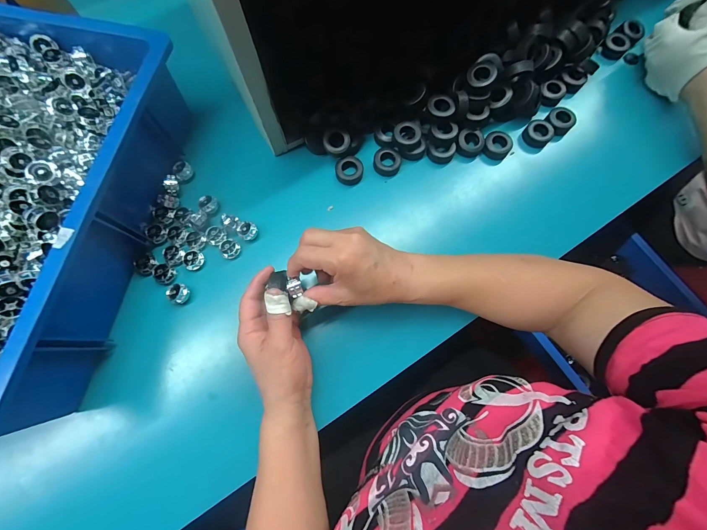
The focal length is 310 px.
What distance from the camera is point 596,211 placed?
0.572 metres

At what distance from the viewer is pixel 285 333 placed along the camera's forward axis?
295mm

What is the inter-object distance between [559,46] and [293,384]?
1.981ft

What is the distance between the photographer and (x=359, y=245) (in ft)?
0.930

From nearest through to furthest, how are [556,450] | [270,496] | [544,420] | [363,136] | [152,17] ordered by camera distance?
[556,450]
[544,420]
[270,496]
[363,136]
[152,17]

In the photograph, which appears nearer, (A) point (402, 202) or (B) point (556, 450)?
(B) point (556, 450)

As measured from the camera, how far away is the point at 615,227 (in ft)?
2.165

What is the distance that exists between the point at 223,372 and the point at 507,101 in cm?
52.8

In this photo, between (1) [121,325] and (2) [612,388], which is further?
(1) [121,325]

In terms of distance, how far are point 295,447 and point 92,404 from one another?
25.0cm

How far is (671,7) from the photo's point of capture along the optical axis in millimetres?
556

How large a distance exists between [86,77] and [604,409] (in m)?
0.616

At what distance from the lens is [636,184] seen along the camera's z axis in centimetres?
53.8

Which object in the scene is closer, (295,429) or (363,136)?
(295,429)

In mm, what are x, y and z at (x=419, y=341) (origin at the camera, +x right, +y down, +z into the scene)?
(79, 91, 367)

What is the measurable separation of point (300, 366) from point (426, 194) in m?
0.281

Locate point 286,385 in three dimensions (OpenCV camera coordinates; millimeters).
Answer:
(-64, 114, 290)

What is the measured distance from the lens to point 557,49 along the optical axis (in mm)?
464

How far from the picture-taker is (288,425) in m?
0.290

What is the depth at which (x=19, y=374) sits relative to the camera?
0.851 feet

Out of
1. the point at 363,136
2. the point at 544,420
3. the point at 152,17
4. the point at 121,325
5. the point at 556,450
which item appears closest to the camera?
the point at 556,450

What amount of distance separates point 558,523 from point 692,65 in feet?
2.362

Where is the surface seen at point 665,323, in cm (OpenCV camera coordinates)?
(23.8, 4.4, 23.2)
